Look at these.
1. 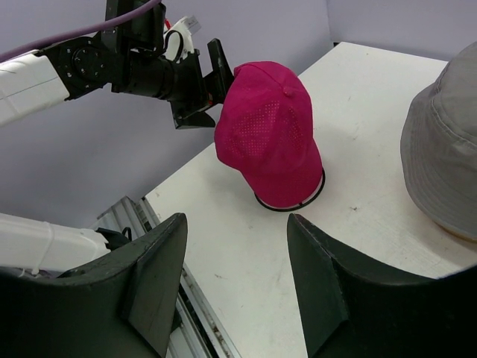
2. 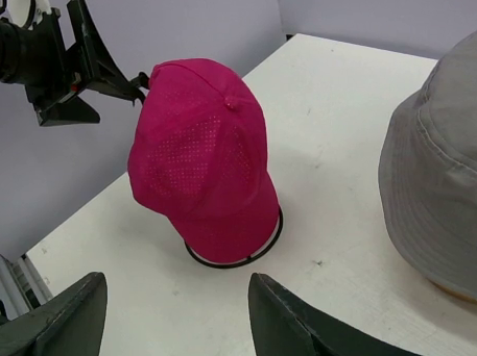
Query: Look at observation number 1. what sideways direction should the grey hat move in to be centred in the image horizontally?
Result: left
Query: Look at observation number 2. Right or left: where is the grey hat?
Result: right
